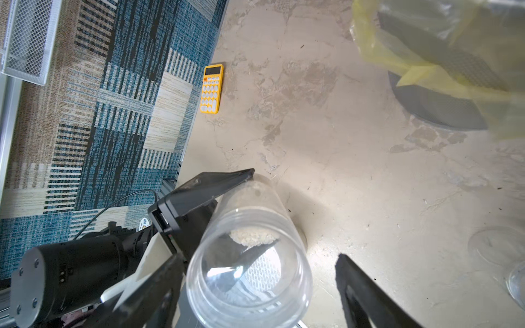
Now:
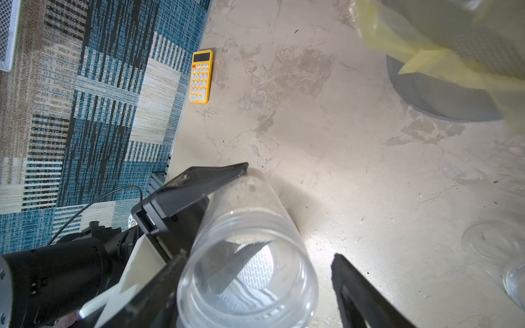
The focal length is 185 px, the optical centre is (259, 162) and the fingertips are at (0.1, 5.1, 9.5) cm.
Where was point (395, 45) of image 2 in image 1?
[391, 61]
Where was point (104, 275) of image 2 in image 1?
[121, 270]
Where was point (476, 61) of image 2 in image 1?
[463, 76]
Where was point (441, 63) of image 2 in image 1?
[433, 77]
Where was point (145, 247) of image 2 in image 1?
[158, 244]
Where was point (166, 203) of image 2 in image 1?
[179, 204]
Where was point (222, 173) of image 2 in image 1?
[230, 178]
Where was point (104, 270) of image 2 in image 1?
[121, 265]
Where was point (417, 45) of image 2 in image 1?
[410, 61]
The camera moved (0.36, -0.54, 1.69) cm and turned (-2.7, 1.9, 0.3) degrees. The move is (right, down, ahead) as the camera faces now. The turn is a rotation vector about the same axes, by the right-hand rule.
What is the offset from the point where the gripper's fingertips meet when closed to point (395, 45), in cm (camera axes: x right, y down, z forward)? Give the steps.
Same point in image 1: (391, 61)
Lens distortion: small
With the camera's turn undone = (391, 61) rotated by (2.7, -1.9, -0.3) degrees = (385, 51)
Disparity in x = 385 - 395 = -10 px
Pixels from centre = 385 - 259 = 126 px
Depth = (focal length × move right - pixels from centre × move ahead) / disparity = (185 × 0.36 - 126 × 1.69) / (-10) = (66.6 - 212.94) / (-10) = -146.34 / (-10) = 14.6 cm
Right of the camera ≈ 10.8 cm
Down from the camera ≈ -8.6 cm
Offset = (right, down, depth) - fingertips = (10.8, -8.6, 14.6) - (0.1, 5.1, 9.5) = (10.7, -13.7, 5.1) cm
Between the fingers? no
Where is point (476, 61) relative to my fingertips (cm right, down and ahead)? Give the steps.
Same point in image 1: (463, 76)
Lens distortion: small
With the camera's turn undone = (463, 76) rotated by (2.7, -1.9, -0.3) degrees = (454, 67)
Disparity in x = 454 - 476 = -22 px
Pixels from centre = 454 - 259 = 195 px
Depth = (focal length × move right - pixels from centre × move ahead) / disparity = (185 × 0.36 - 195 × 1.69) / (-22) = (66.6 - 329.55) / (-22) = -262.95 / (-22) = 12.0 cm
Right of the camera ≈ 14.2 cm
Down from the camera ≈ -6.1 cm
Offset = (right, down, depth) - fingertips = (14.2, -6.1, 12.0) - (0.1, 5.1, 9.5) = (14.1, -11.2, 2.5) cm
Between the fingers? no
